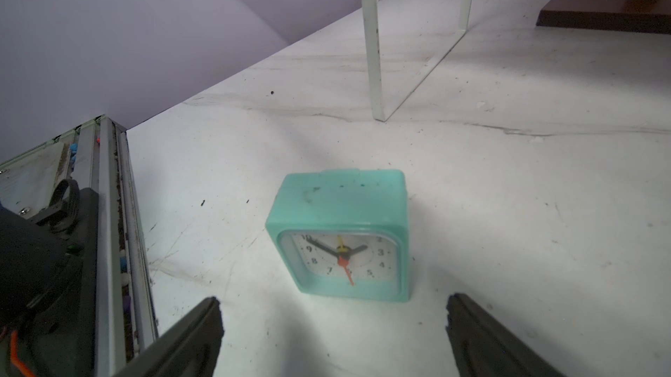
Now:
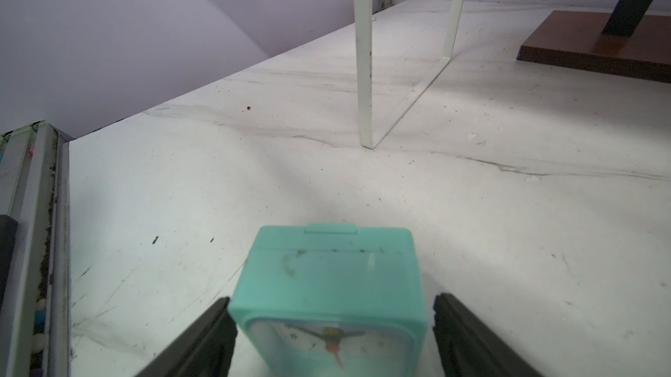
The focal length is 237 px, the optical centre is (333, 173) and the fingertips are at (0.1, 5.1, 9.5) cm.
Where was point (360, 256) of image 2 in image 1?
[361, 188]
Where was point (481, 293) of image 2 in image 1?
[475, 235]
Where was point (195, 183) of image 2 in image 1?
[231, 158]
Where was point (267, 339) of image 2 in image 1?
[293, 254]
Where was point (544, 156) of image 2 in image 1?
[551, 118]
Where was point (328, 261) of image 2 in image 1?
[336, 193]
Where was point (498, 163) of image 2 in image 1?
[504, 127]
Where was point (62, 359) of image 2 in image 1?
[143, 288]
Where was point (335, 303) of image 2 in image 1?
[341, 217]
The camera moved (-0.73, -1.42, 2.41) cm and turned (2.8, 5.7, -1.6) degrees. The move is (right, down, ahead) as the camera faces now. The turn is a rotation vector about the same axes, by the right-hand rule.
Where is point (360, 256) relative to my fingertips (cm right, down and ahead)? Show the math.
In image 1: (361, 188)
Lens distortion: small, but non-square pixels can throw off triangulation
Depth by eye ≈ 7.8 cm
Right of the camera ≈ 0.9 cm
Down from the camera ≈ 2.5 cm
From the fingertips = (right, down, depth) − fingertips = (0.9, 2.5, 7.8) − (0.1, 5.1, 9.5) = (0.8, -2.6, -1.7) cm
Between the fingers? no
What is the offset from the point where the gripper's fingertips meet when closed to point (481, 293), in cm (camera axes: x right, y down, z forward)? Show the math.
In image 1: (475, 235)
Lens distortion: small, but non-square pixels can throw off triangulation
Depth by eye ≈ 12.2 cm
Right of the camera ≈ 7.7 cm
Down from the camera ≈ 5.8 cm
From the fingertips = (right, down, depth) − fingertips = (7.7, 5.8, 12.2) − (0.1, 5.1, 9.5) = (7.6, 0.7, 2.7) cm
Between the fingers? no
